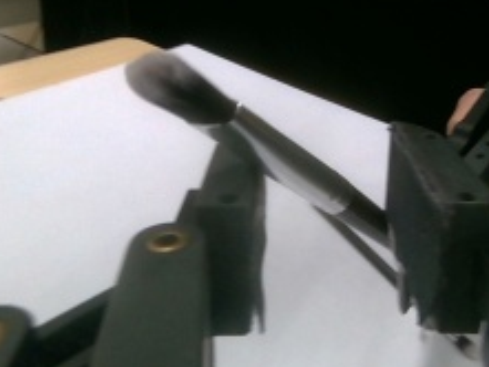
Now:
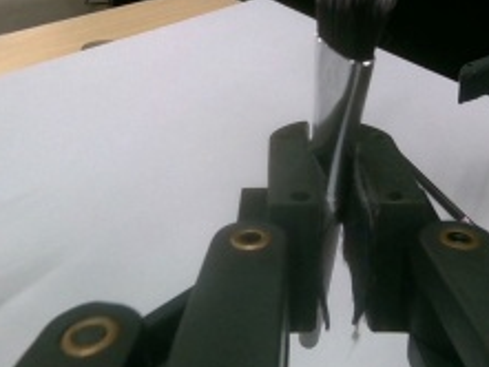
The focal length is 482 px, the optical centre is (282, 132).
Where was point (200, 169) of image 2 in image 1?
[86, 250]
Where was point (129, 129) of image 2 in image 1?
[1, 204]
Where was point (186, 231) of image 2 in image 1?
hidden
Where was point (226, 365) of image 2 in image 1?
on the gripper
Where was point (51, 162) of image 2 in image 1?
out of view
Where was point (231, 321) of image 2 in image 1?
on the gripper
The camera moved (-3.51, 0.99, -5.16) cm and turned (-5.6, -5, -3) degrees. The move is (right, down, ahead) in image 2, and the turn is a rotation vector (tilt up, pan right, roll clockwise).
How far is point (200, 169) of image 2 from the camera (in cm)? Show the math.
In image 1: (86, 250)
Lens distortion: small
Corrected for the turn = (86, 250) rotated by (5.6, 5, 3) degrees = (132, 189)
Parallax in x = 132 - 200 = -68 px
Pixels from centre = 132 - 282 = -150 px
Depth = (focal length * move right - pixels from centre * move ahead) / parallax = (482 * (-3.51) - (-150) * (-5.16)) / (-68) = (-1691.82 - 774) / (-68) = -2465.82 / (-68) = 36.3 cm
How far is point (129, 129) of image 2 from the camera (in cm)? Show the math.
In image 1: (1, 204)
Lens distortion: small
Corrected for the turn = (1, 204) rotated by (5.6, 5, 3) degrees = (55, 141)
Parallax in x = 55 - 129 = -74 px
Pixels from centre = 55 - 282 = -227 px
Depth = (focal length * move right - pixels from centre * move ahead) / parallax = (482 * (-3.51) - (-227) * (-5.16)) / (-74) = (-1691.82 - 1171.32) / (-74) = -2863.14 / (-74) = 38.7 cm
